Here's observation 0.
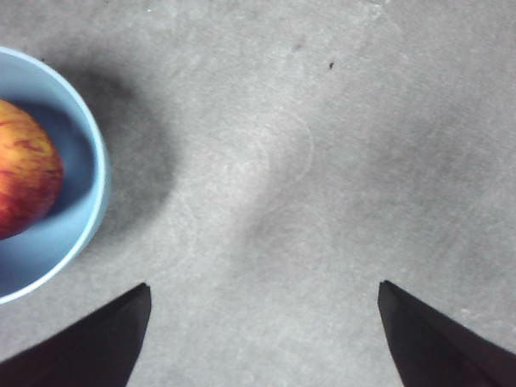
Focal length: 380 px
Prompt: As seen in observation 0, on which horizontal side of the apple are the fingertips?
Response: Right

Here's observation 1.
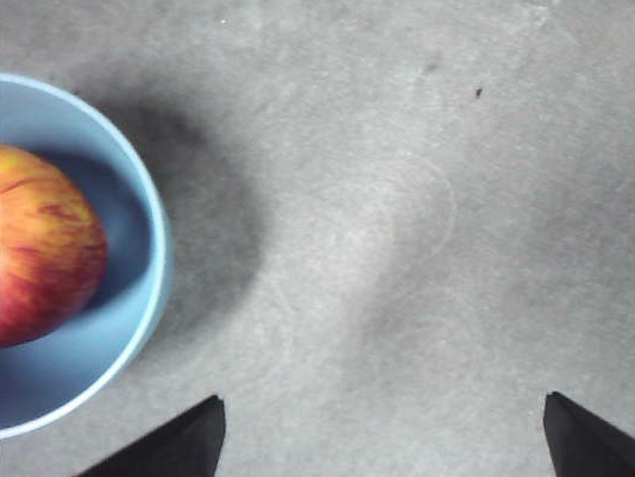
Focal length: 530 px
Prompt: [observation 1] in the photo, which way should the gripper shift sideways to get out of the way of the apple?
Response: Right

